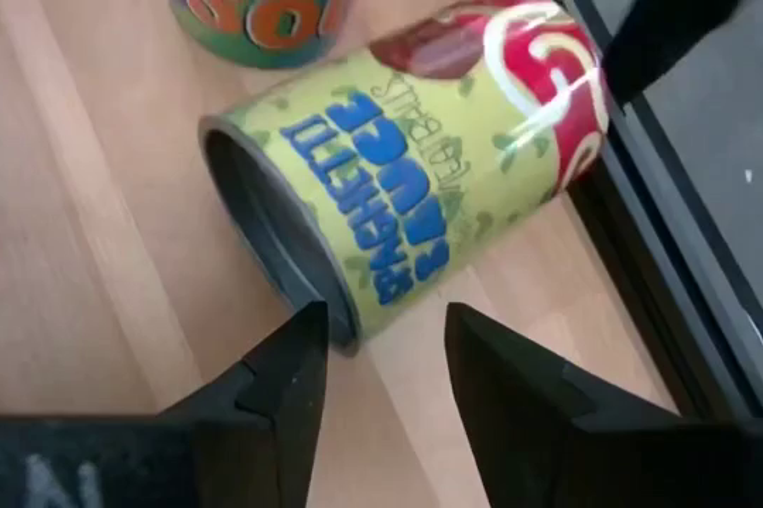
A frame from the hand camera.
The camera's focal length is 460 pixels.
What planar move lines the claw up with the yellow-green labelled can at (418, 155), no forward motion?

right: 0.3 cm / up: 4.2 cm

